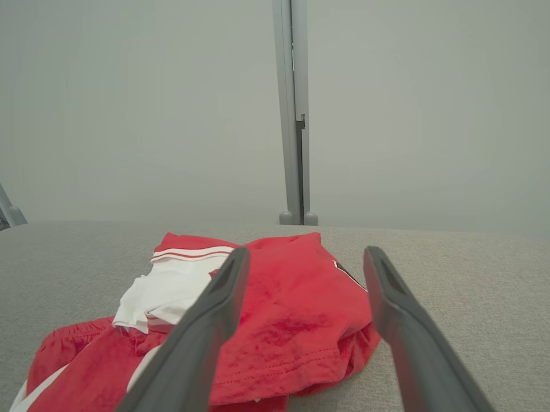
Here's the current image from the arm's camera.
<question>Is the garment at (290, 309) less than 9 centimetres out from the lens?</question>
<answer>no</answer>
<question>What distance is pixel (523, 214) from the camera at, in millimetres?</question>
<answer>Maybe 666 millimetres.</answer>
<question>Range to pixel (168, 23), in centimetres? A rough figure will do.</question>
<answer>Looks like 69 centimetres.</answer>
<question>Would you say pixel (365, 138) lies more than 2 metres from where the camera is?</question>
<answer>no</answer>
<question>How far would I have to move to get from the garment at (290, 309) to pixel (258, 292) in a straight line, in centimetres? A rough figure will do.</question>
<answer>About 4 centimetres.</answer>
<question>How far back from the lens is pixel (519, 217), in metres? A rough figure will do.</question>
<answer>About 0.67 metres.</answer>
